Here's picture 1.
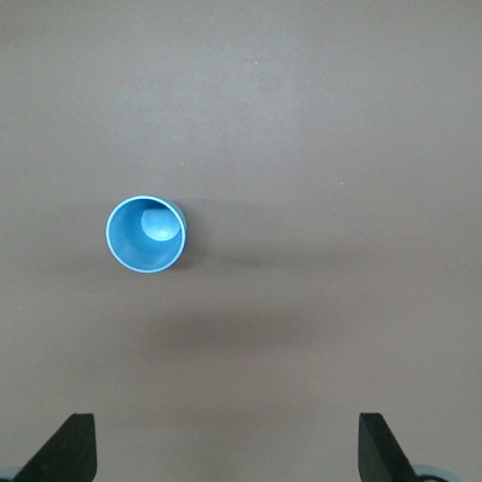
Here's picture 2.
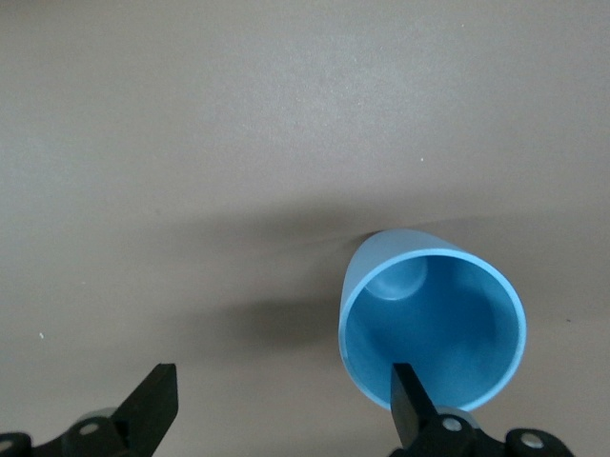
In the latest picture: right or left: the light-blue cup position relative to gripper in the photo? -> Right
